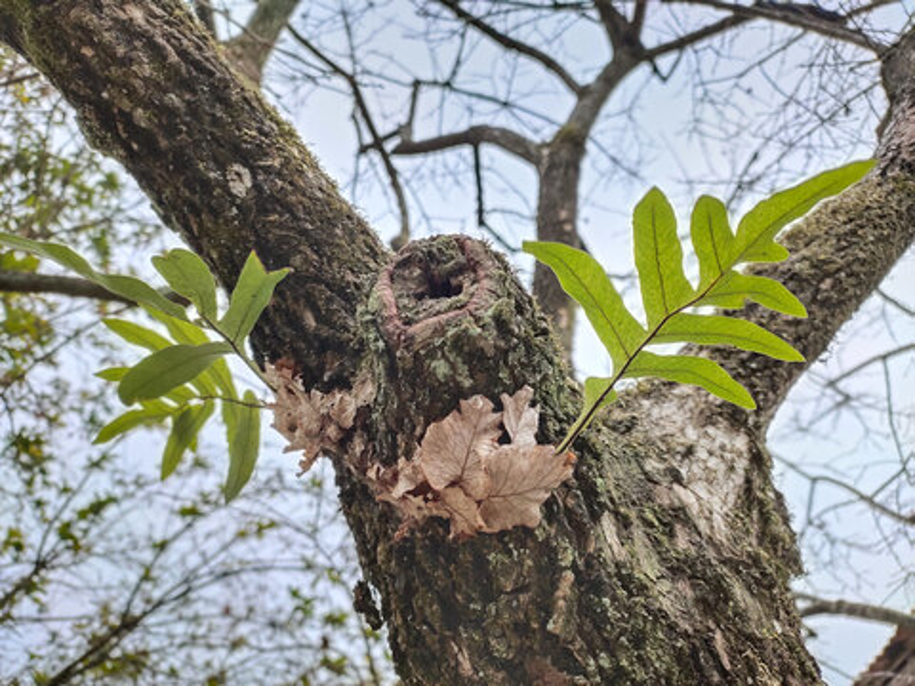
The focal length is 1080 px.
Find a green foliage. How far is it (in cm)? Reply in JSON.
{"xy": [685, 296], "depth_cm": 83.4}
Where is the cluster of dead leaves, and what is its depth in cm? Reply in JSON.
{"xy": [477, 469], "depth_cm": 79.0}
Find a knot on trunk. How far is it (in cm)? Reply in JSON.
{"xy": [450, 338], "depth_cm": 80.2}
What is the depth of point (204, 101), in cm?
102.7
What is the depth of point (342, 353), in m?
0.964
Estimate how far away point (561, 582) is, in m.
0.817
